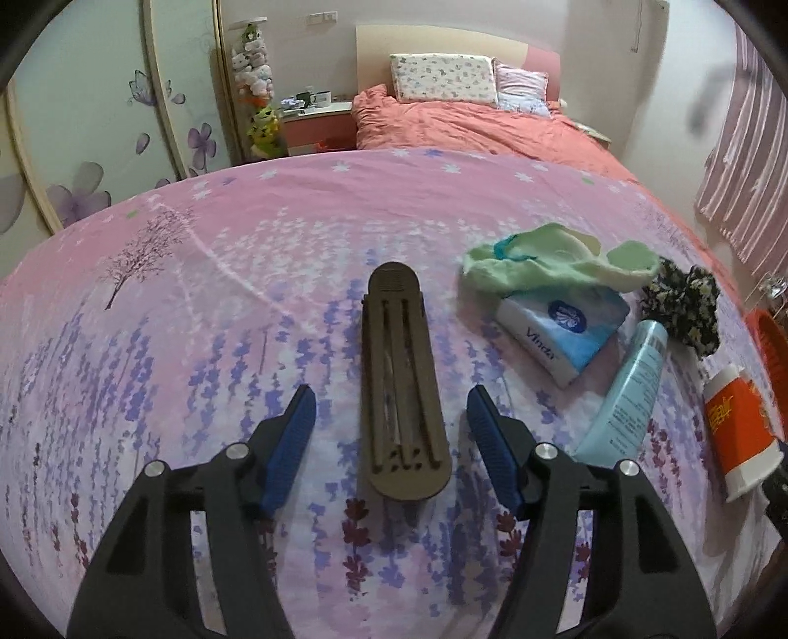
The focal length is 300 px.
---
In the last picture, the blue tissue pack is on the right.
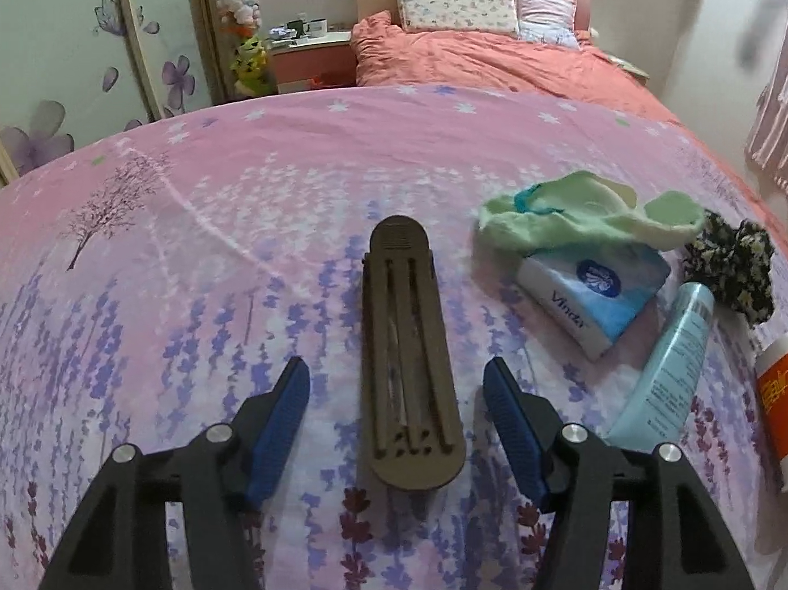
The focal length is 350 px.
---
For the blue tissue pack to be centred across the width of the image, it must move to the left.
